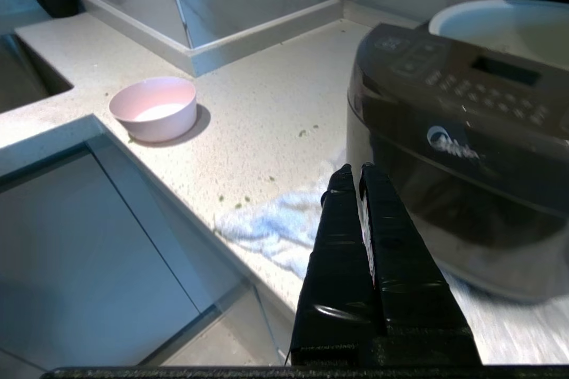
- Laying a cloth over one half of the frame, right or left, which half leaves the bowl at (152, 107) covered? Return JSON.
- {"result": "left"}
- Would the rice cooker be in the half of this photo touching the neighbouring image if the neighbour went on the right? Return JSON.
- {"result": "yes"}
